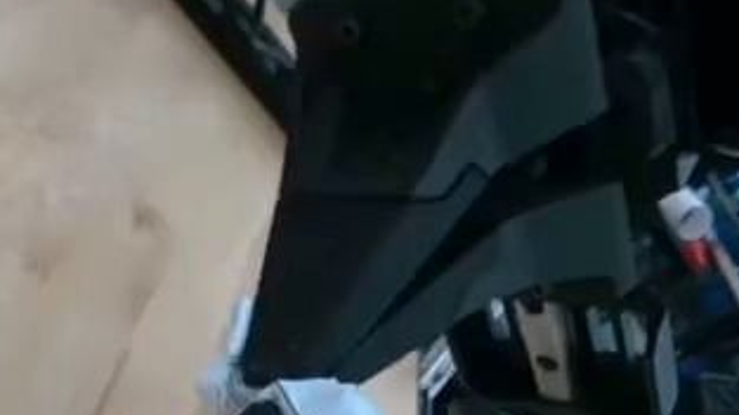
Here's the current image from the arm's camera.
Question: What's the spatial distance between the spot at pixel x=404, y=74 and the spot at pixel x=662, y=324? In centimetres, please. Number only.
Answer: 9.1

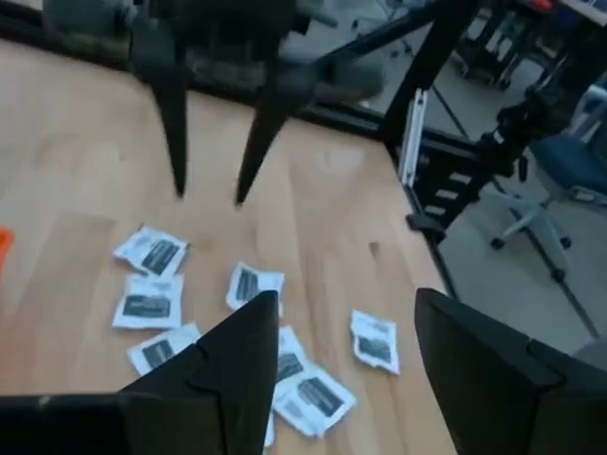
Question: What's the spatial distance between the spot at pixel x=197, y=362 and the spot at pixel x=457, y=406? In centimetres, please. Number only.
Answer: 5.3

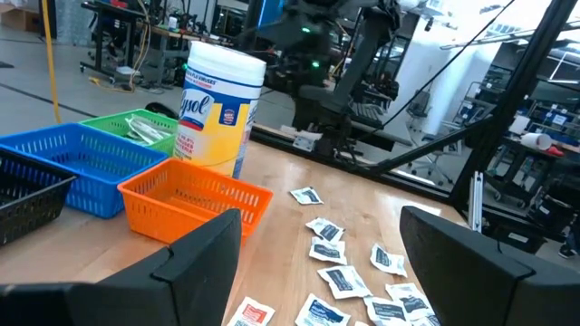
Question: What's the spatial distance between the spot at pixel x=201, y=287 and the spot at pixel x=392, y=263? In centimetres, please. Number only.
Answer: 40.1

